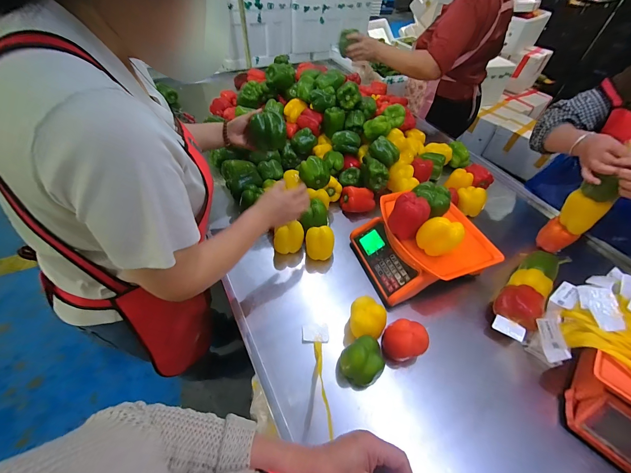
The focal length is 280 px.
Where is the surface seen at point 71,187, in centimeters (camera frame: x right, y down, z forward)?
(-27.5, -5.6, 31.8)

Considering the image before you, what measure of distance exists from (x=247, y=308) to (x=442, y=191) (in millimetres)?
601

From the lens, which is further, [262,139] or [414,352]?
[262,139]

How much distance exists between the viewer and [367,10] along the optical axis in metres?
2.107

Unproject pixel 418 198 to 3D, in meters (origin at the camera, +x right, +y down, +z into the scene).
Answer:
(0.242, -0.089, 0.666)

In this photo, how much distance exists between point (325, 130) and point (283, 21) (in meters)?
1.341

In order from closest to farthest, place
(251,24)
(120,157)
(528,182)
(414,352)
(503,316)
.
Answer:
1. (120,157)
2. (414,352)
3. (503,316)
4. (528,182)
5. (251,24)

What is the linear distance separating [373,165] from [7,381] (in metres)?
1.735

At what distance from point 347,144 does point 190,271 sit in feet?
2.407

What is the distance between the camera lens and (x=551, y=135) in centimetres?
84.0

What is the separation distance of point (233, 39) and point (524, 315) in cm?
207.7

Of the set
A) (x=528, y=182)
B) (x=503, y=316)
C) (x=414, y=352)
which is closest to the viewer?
(x=414, y=352)

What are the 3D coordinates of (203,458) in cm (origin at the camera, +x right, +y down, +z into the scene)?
(-11.7, 23.3, 29.5)

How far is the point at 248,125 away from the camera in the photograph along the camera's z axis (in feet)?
2.607

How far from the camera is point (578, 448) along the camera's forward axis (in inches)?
21.85

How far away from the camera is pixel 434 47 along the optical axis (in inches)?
48.00

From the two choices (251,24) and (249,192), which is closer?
(249,192)

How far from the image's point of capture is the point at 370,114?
1046 millimetres

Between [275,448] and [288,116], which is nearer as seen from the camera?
[275,448]

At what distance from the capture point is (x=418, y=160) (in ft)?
3.320

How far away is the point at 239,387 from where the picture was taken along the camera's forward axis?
141.6cm

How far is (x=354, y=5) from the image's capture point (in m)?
2.020

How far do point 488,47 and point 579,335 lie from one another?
125.8 centimetres
